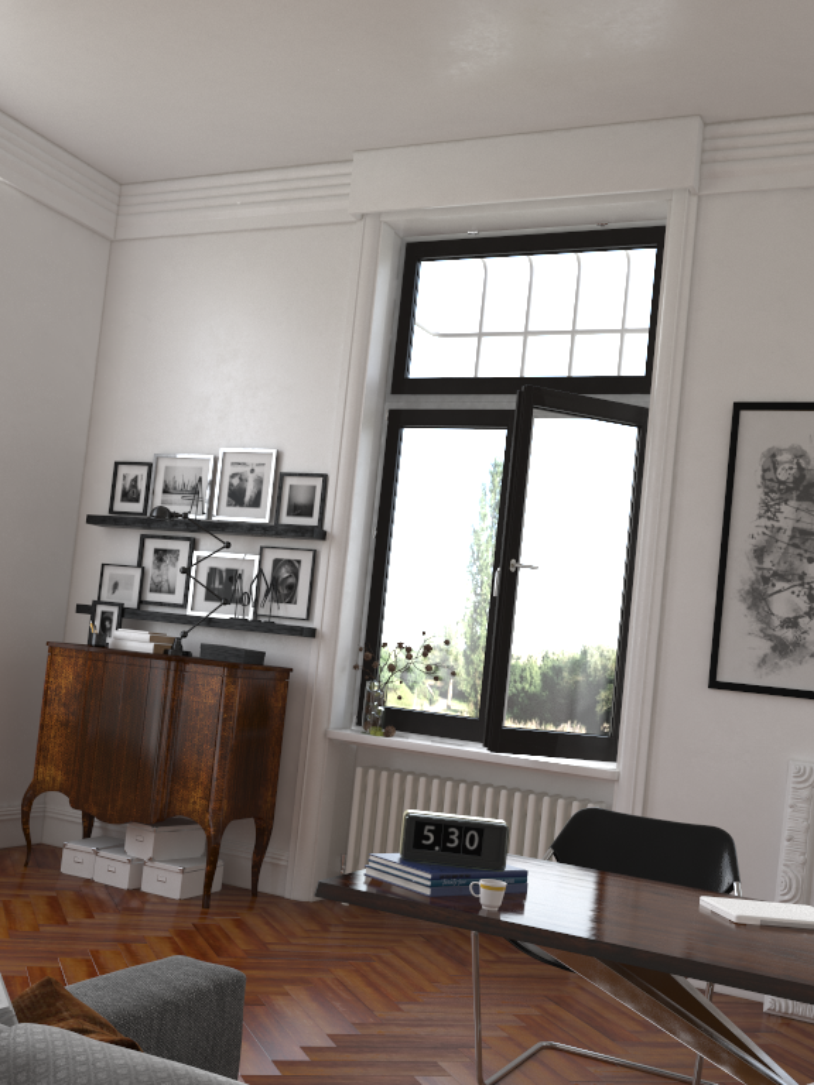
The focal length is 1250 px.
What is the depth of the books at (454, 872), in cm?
331.2
